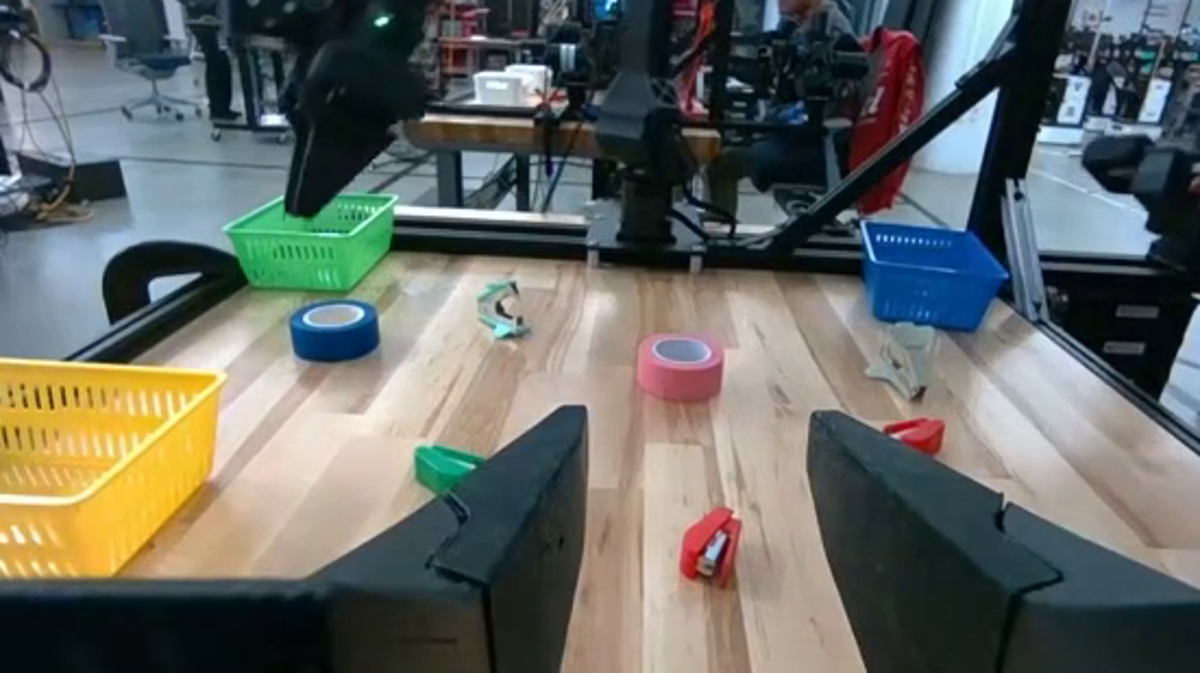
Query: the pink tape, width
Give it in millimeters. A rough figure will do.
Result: ~57 millimeters
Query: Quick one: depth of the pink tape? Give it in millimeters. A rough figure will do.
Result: ~510 millimeters
